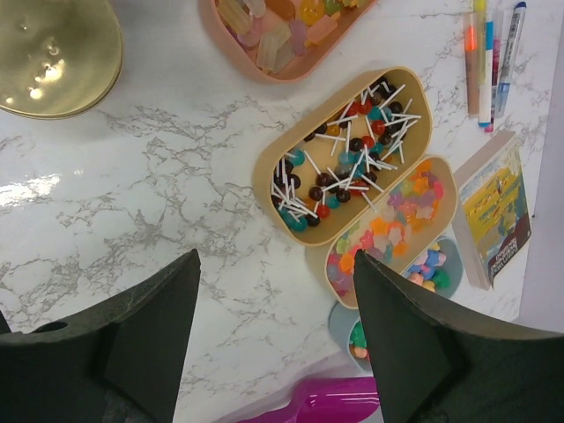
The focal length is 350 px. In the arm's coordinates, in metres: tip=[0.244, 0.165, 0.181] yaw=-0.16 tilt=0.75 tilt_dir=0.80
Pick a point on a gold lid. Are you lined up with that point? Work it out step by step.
Gold lid: pixel (62, 46)
Going straight down, the gripper lands at: (183, 189)
Error right in the image ≈ -0.072 m
Error up in the image ≈ 0.096 m
Image right, in the arm's axes = (cos(yaw), sin(yaw)) = (cos(-0.16), sin(-0.16)) = (0.987, -0.159)
Image up, in the arm's axes = (-sin(yaw), cos(yaw)) = (0.159, 0.987)
Move = error right × image right + error up × image up = -0.072 × (0.987, -0.159) + 0.096 × (0.159, 0.987) = (-0.056, 0.106) m
New position = tip + move = (0.244, 0.165) + (-0.056, 0.106) = (0.188, 0.271) m
Length of the move = √((-0.056)² + 0.106²) = 0.120 m
Lined up (within 0.02 m)? 0.120 ≥ 0.02, so no
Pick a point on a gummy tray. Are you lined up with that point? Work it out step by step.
Gummy tray: pixel (300, 66)
Going straight down, the gripper lands at: (183, 189)
Error right in the image ≈ 0.100 m
Error up in the image ≈ 0.100 m
Image right, in the arm's axes = (cos(yaw), sin(yaw)) = (cos(-0.16), sin(-0.16)) = (0.987, -0.159)
Image up, in the arm's axes = (-sin(yaw), cos(yaw)) = (0.159, 0.987)
Move = error right × image right + error up × image up = 0.100 × (0.987, -0.159) + 0.100 × (0.159, 0.987) = (0.115, 0.083) m
New position = tip + move = (0.244, 0.165) + (0.115, 0.083) = (0.359, 0.248) m
Length of the move = √(0.115² + 0.083²) = 0.142 m
Lined up (within 0.02 m)? 0.142 ≥ 0.02, so no
